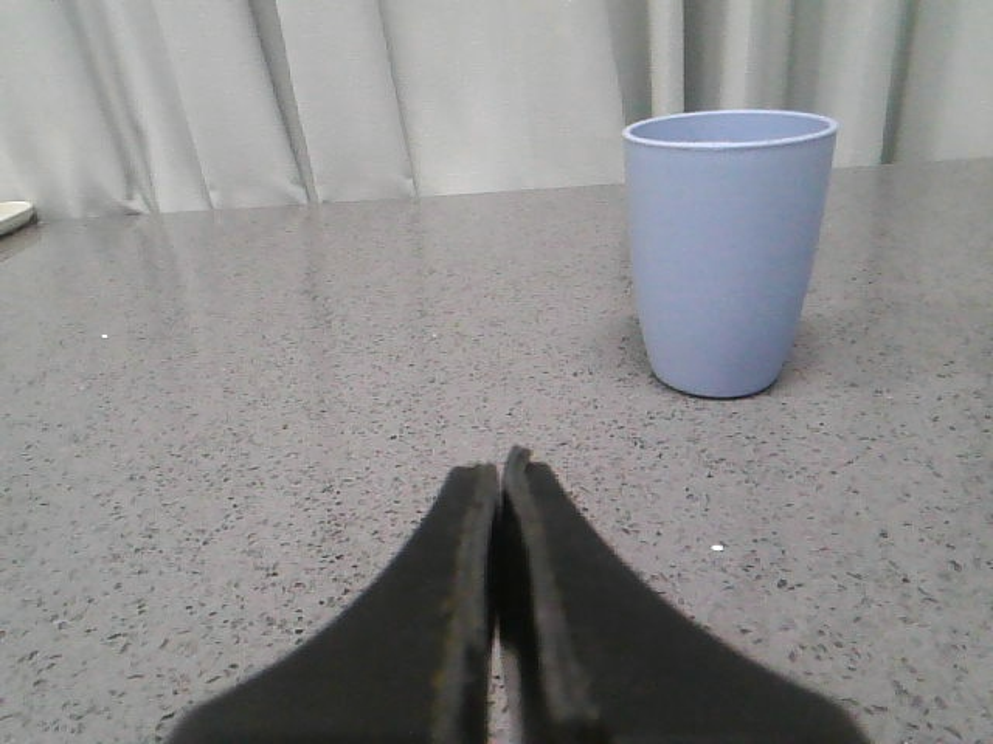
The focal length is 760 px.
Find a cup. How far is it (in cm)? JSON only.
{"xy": [725, 185], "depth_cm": 26.1}
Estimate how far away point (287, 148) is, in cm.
65.4
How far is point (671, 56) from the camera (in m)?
0.63
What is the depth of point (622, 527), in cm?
24.1
